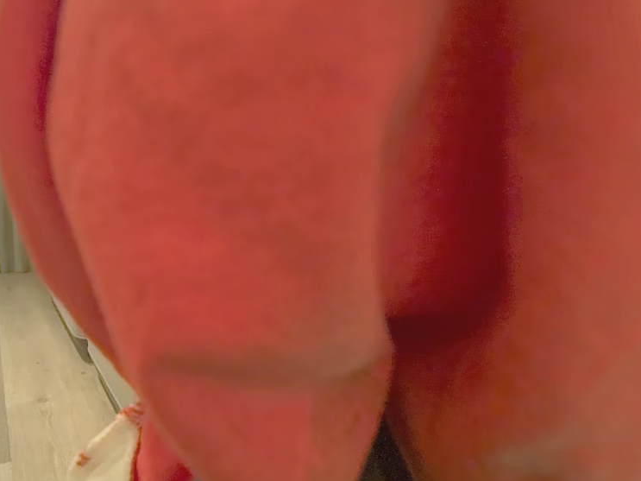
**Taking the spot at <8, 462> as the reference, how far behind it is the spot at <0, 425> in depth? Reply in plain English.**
15cm, approximately.

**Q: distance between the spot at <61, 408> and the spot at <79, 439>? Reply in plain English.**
~20cm

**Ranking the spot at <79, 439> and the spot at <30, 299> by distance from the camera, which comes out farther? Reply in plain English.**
The more distant is the spot at <30, 299>.

